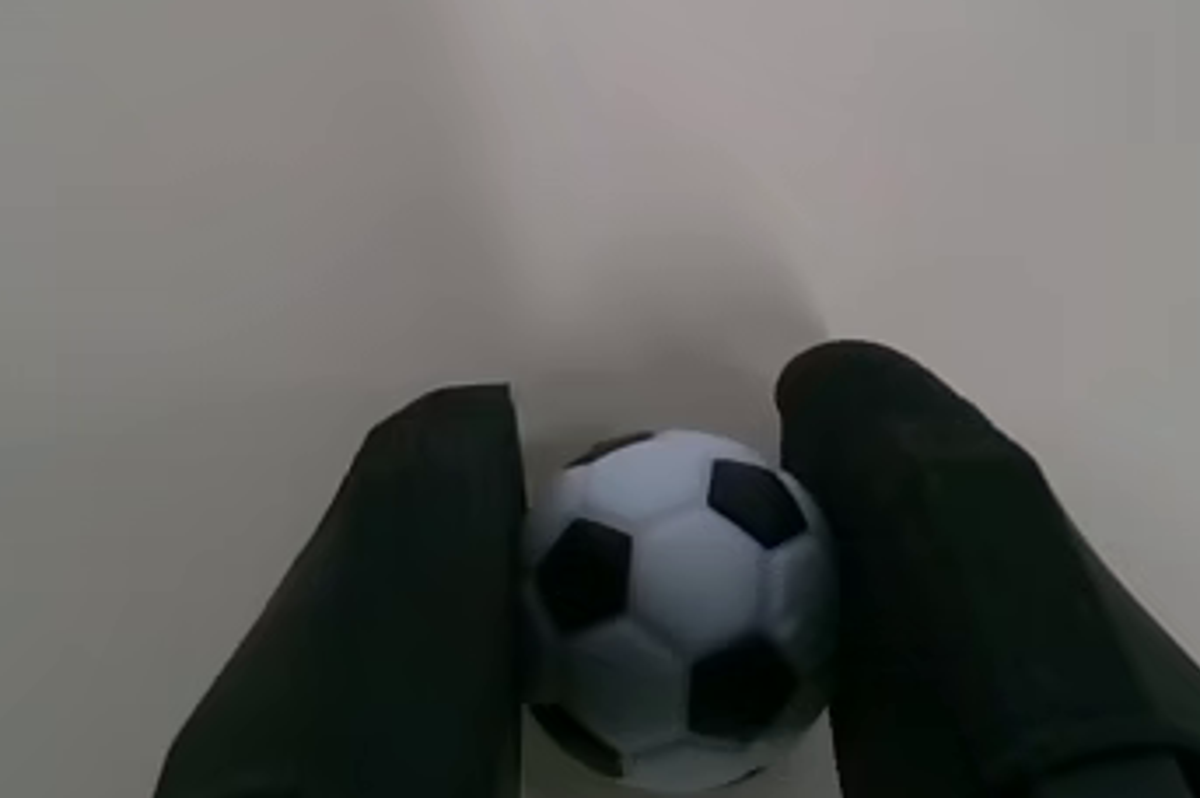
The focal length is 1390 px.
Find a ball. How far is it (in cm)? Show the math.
Position in the image: (680, 603)
Opposite edges: (680, 432), (680, 792)
Size in the image = 792 - 432 = 360 px
True size ≈ 2.1 cm
Distance = focal length * true size / size in the image = 1390 * 2.1 / 360 = 8.1 cm
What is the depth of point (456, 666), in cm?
6.7
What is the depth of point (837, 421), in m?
0.086
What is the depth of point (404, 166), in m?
0.118
